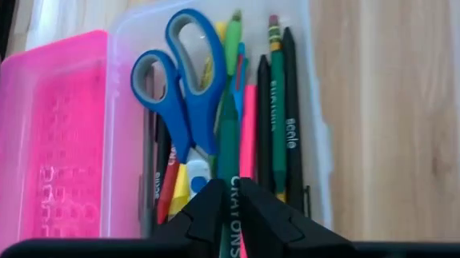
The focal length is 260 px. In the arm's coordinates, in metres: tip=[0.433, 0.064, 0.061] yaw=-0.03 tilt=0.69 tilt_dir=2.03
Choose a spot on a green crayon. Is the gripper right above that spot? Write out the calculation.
Green crayon: pixel (230, 228)
Going straight down, the gripper lands at: (259, 198)
Gap right in the picture ~ 0.002 m
Gap up in the picture ~ -0.015 m
Picture right, in the arm's axes = (cos(yaw), sin(yaw)) = (cos(-0.03), sin(-0.03)) = (1.000, -0.030)
Picture up, in the arm's axes = (-sin(yaw), cos(yaw)) = (0.030, 1.000)
Move = gap right * picture right + gap up * picture up = 0.002 * (1.000, -0.030) + (-0.015) * (0.030, 1.000) = (0.002, -0.015) m
Goal = tip + move = (0.433, 0.064) + (0.002, -0.015) = (0.435, 0.049) m
Length of the move = sqrt(0.002**2 + (-0.015)**2) = 0.015 m
Lined up (within 0.02 m)? 0.015 < 0.02, so yes
